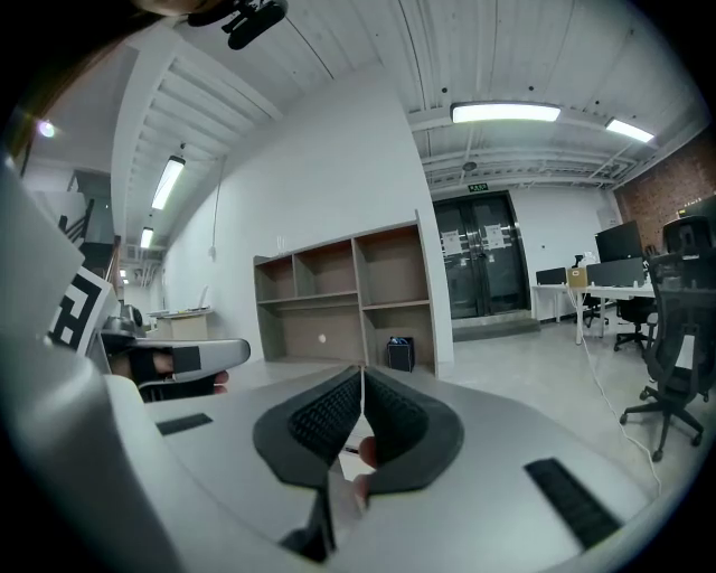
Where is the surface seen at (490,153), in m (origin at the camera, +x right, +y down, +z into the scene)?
(1.746, -1.789, 1.613)

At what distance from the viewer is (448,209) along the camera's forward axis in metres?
2.899

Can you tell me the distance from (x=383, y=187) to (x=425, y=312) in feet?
1.919

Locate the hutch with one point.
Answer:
[348,297]

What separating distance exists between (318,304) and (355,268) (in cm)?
31.7

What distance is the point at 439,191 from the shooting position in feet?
8.563

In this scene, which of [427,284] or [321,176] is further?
[321,176]

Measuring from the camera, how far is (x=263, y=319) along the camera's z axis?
2.746 feet

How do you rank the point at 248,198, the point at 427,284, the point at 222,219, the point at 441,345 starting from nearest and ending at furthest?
1. the point at 427,284
2. the point at 441,345
3. the point at 248,198
4. the point at 222,219

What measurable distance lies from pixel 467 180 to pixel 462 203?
1.748 ft

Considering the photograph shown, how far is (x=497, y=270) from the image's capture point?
8.491 ft

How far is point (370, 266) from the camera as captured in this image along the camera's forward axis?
2.378 feet

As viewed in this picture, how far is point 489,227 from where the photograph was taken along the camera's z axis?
261.4 cm

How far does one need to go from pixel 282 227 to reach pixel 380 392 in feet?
3.476

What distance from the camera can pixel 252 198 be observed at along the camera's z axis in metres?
1.075

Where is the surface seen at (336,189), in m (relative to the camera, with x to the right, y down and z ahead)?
(-0.134, -0.492, 0.796)

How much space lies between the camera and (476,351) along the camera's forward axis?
197.3cm

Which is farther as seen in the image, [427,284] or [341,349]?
[341,349]
